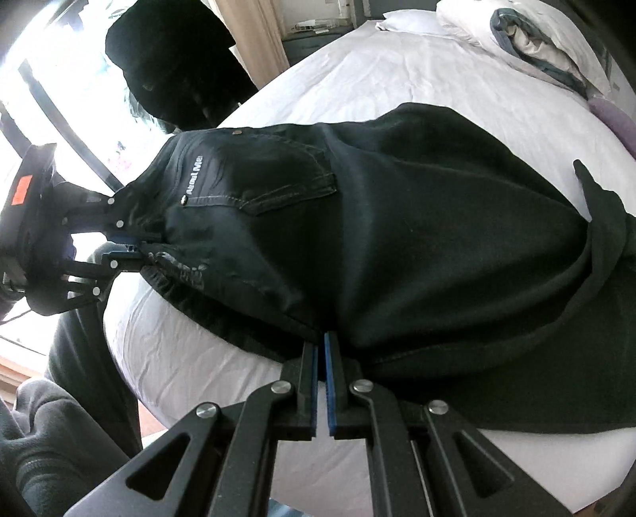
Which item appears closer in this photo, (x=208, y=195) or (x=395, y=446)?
(x=395, y=446)

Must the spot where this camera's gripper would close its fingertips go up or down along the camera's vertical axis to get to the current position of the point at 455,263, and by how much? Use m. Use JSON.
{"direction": "up", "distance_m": 0.044}

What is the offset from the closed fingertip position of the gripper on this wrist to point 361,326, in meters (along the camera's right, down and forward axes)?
(0.027, -0.004, 0.024)

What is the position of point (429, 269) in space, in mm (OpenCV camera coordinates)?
(73, -4, 148)

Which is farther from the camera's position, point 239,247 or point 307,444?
point 239,247

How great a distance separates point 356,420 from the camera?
0.234 ft

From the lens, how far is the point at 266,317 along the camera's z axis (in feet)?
0.53

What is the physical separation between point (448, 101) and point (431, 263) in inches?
13.38

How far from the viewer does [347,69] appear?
399 mm

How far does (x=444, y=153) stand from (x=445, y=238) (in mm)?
92

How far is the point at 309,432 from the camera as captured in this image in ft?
0.23

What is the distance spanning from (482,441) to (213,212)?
233 mm

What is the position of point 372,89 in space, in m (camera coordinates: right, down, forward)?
(0.096, -0.321, 0.326)

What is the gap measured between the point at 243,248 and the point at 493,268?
18.0 cm

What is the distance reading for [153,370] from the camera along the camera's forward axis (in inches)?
6.85

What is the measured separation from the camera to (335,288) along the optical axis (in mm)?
167

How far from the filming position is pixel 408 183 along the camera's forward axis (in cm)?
17.0

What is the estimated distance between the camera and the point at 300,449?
5.17 inches

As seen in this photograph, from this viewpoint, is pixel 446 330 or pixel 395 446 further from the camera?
pixel 446 330

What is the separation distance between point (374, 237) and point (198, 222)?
154 mm

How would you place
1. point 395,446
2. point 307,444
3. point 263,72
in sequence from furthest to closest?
point 263,72 → point 307,444 → point 395,446

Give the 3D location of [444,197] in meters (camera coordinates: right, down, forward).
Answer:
(0.095, -0.058, 0.160)

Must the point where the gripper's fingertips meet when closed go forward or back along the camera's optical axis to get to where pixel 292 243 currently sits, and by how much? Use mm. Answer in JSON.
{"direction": "forward", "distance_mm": 49}

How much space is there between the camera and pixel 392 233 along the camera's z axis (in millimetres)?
160

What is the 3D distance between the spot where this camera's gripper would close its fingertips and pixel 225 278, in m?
0.09

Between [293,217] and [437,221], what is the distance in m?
0.11

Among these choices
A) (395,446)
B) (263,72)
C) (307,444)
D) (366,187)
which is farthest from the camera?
(263,72)
